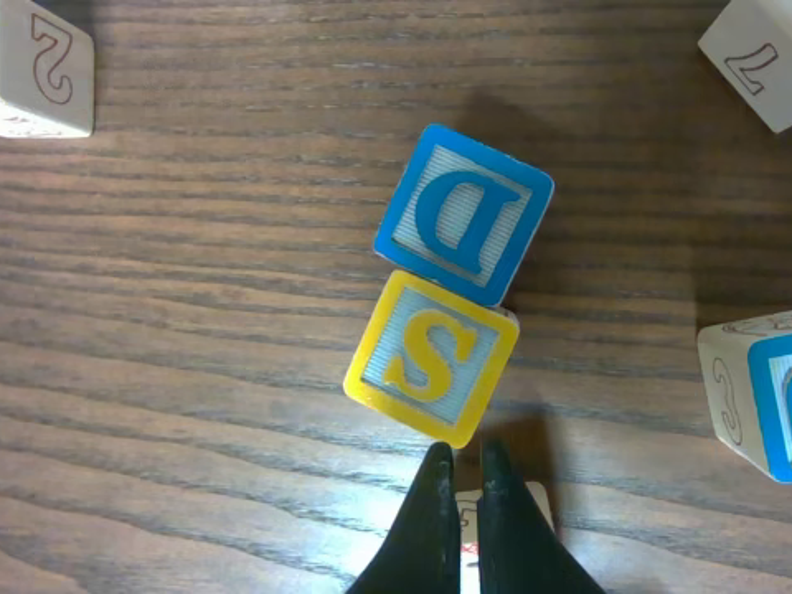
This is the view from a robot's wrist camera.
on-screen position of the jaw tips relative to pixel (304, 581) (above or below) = Above
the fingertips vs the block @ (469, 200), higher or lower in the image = Lower
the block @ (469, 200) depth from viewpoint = 11 centimeters
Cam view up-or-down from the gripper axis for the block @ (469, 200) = Up
